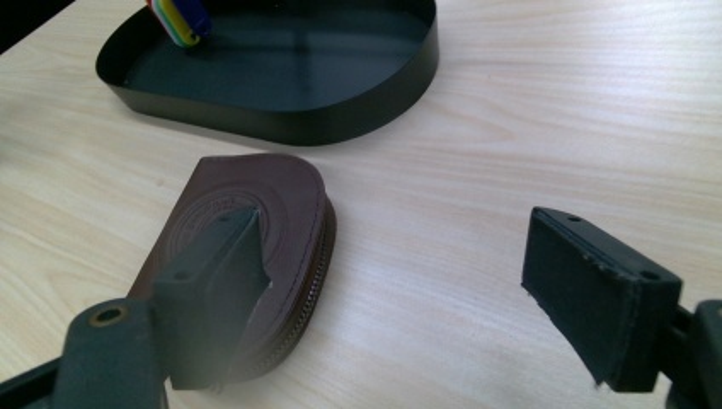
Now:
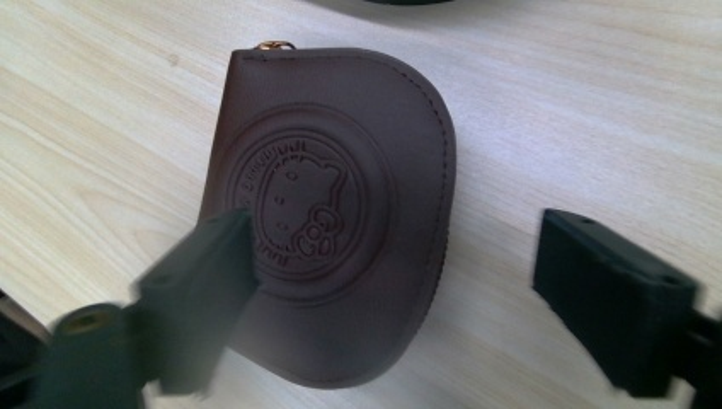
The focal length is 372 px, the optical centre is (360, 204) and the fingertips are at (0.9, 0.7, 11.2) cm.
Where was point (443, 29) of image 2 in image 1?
[333, 156]
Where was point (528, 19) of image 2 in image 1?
[378, 148]
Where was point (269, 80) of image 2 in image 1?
[220, 170]
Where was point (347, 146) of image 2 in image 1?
[262, 199]
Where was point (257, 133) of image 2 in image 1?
[205, 196]
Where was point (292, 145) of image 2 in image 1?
[226, 200]
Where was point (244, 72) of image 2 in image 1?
[205, 167]
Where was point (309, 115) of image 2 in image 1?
[240, 185]
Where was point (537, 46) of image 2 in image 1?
[383, 160]
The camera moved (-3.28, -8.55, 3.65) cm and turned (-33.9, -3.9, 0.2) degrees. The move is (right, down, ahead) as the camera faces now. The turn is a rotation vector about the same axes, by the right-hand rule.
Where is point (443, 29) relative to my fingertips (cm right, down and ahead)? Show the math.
In image 1: (333, 156)
Lens distortion: small
With the camera's turn undone = (333, 156) rotated by (33.9, 3.9, -0.2) degrees = (354, -122)
Disparity in y = -122 - 29 = -151 px
Pixels from centre = -122 - 204 = -326 px
Depth = (focal length * move down - pixels from centre * move ahead) / disparity = (372 * (-8.55) - (-326) * 3.65) / (-151) = (-3180.6 - (-1189.9)) / (-151) = -1990.7 / (-151) = 13.2 cm
Right of the camera = (x - centre x) * depth / focal length = (443 - 360) * 13.2 / 372 = 2.9 cm
Down from the camera = (y - centre y) * depth / focal length = (29 - 204) * 13.2 / 372 = -6.2 cm
From the fingertips = (right, down, depth) - fingertips = (2.9, -6.2, 13.2) - (0.9, 0.7, 11.2) = (2.0, -6.9, 2.0) cm
If I closed now, would that point be between the fingertips? no
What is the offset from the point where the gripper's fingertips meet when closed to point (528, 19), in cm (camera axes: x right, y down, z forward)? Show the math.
In image 1: (378, 148)
Lens distortion: small
With the camera's turn undone = (378, 148) rotated by (33.9, 3.9, -0.2) degrees = (414, -138)
Disparity in y = -138 - 19 = -157 px
Pixels from centre = -138 - 204 = -342 px
Depth = (focal length * move down - pixels from centre * move ahead) / disparity = (372 * (-8.55) - (-342) * 3.65) / (-157) = (-3180.6 - (-1248.3)) / (-157) = -1932.3 / (-157) = 12.3 cm
Right of the camera = (x - centre x) * depth / focal length = (528 - 360) * 12.3 / 372 = 5.6 cm
Down from the camera = (y - centre y) * depth / focal length = (19 - 204) * 12.3 / 372 = -6.1 cm
From the fingertips = (right, down, depth) - fingertips = (5.6, -6.1, 12.3) - (0.9, 0.7, 11.2) = (4.7, -6.8, 1.1) cm
If I closed now, would that point be between the fingertips? no
